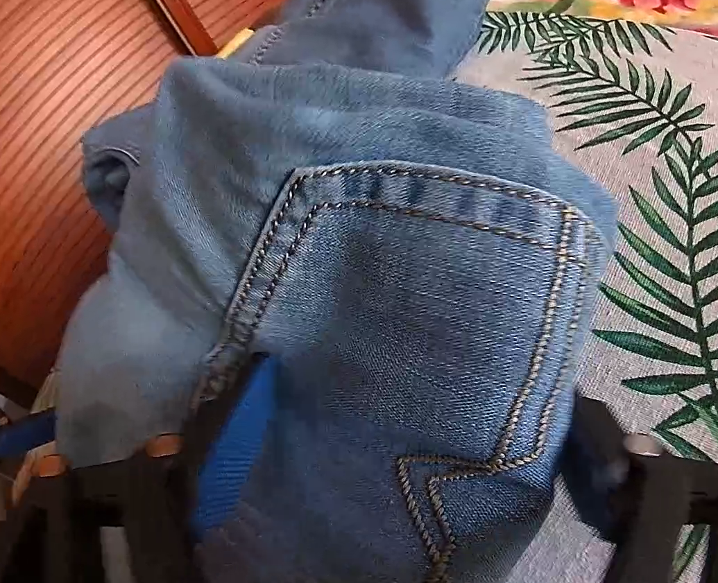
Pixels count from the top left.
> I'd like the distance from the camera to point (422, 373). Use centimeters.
Point (422, 373) sits about 8.8 cm away.
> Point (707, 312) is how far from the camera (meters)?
The camera is 0.136 m from point (707, 312).
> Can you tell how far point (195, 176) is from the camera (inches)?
It's about 4.7 in away.
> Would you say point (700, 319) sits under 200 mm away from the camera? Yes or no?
yes
